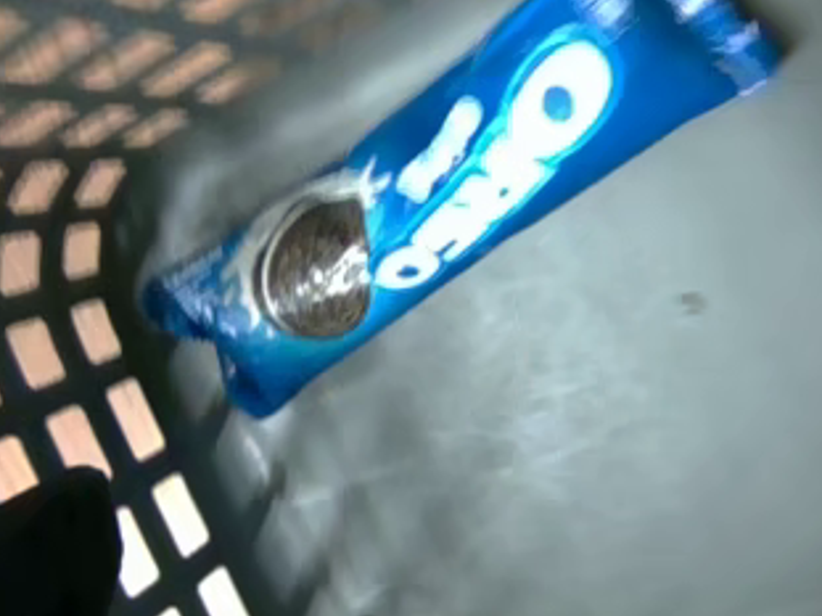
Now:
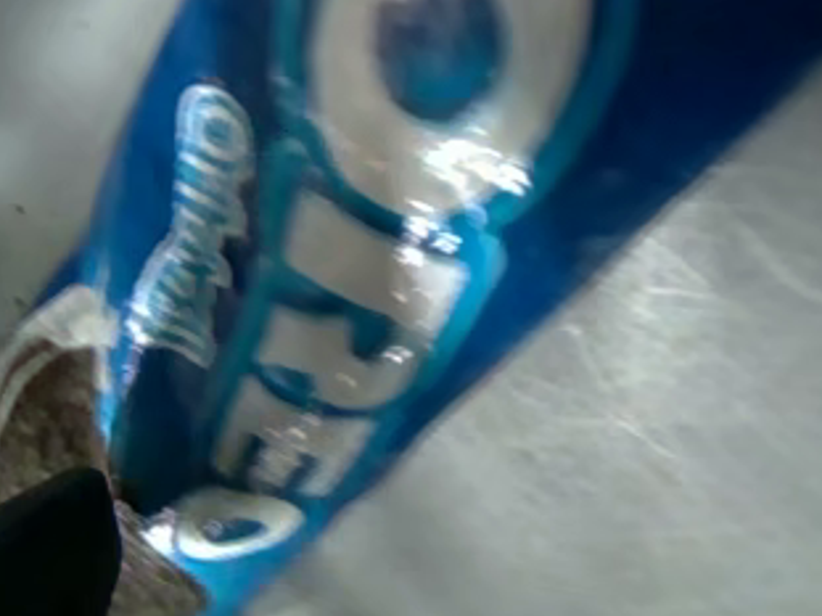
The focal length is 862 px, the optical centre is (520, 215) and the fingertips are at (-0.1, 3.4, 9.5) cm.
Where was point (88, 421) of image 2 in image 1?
[346, 224]
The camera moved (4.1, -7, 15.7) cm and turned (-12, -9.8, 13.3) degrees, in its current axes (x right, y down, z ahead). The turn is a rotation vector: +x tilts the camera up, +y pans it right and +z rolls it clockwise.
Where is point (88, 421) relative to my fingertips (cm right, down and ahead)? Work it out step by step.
Same point in image 1: (346, 224)
Lens distortion: small
Corrected for the turn = (346, 224) rotated by (12, 9.8, -13.3) degrees = (479, 67)
Disparity in x = 479 − 88 = 391 px
Pixels from centre = 479 − 520 = -41 px
Depth = (focal length × move right − pixels from centre × move ahead) ÷ disparity = (862 × 4.1 − (-41) × 15.7) ÷ 391 = (3534.2 − (-643.7)) ÷ 391 = 4177.9 ÷ 391 = 10.7 cm
Right of the camera = (x − centre x) × depth ÷ focal length = (88 − 520) × 10.7 ÷ 862 = -5.4 cm
Down from the camera = (y − centre y) × depth ÷ focal length = (421 − 215) × 10.7 ÷ 862 = 2.6 cm
From the fingertips = (right, down, depth) − fingertips = (-5.4, 2.6, 10.7) − (-0.1, 3.4, 9.5) = (-5.3, -0.8, 1.2) cm
Would closing now pinch that exact spot? no
